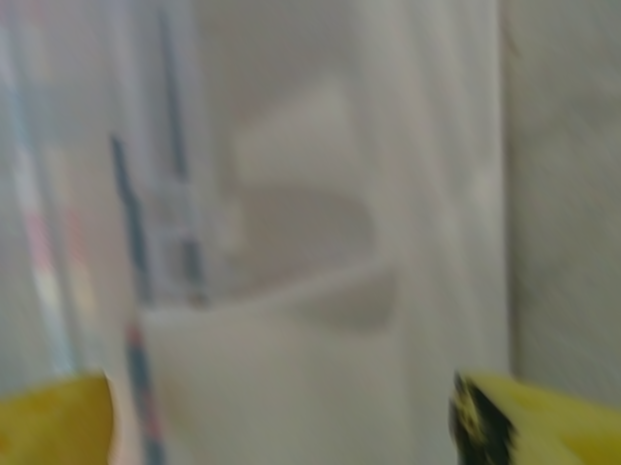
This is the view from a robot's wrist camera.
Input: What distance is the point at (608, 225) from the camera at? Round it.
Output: approx. 10 cm
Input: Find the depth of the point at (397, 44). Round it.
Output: approx. 11 cm
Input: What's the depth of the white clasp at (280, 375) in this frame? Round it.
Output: approx. 10 cm
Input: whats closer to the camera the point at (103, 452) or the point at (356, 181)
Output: the point at (103, 452)
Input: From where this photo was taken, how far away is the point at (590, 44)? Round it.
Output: approx. 10 cm
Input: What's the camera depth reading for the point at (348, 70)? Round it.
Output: approx. 10 cm
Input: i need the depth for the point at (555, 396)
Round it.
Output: approx. 8 cm
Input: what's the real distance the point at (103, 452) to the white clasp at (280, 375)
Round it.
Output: approx. 3 cm
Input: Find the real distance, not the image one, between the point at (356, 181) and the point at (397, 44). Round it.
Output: approx. 3 cm
